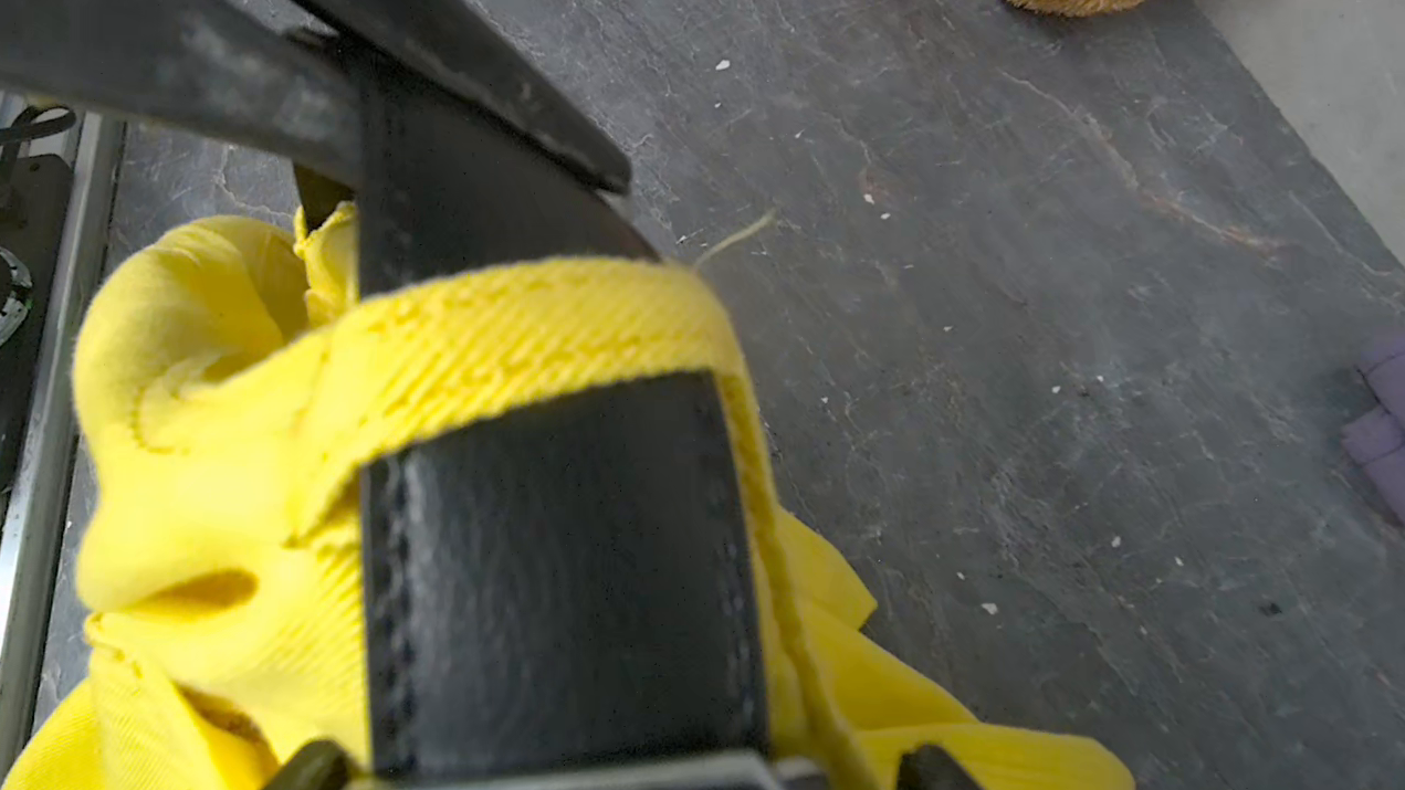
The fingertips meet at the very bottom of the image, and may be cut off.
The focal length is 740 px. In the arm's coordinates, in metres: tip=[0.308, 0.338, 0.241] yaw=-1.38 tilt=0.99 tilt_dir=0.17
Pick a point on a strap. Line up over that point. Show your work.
Strap: at (586, 602)
Where the gripper would land: (638, 775)
Gap right in the picture ~ -0.006 m
Gap up in the picture ~ 0.009 m
Picture right, in the arm's axes = (cos(yaw), sin(yaw)) = (cos(-1.38), sin(-1.38)) = (0.190, -0.982)
Picture up, in the arm's axes = (-sin(yaw), cos(yaw)) = (0.982, 0.190)
Move = gap right * picture right + gap up * picture up = -0.006 * (0.190, -0.982) + 0.009 * (0.982, 0.190) = (0.008, 0.008) m
New position = tip + move = (0.308, 0.338) + (0.008, 0.008) = (0.316, 0.346) m
Distance to move = sqrt(0.008**2 + 0.008**2) = 0.011 m
Lined up to begin with (within 0.02 m)? 0.011 < 0.02, so yes
